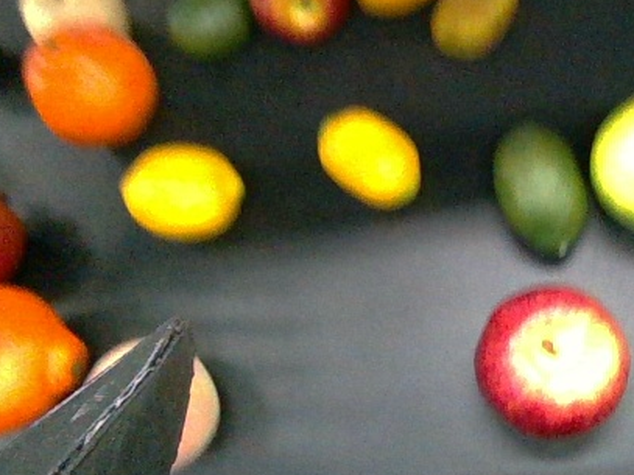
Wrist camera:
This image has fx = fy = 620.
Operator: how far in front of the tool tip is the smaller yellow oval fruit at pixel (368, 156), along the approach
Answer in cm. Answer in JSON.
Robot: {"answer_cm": 30.4}
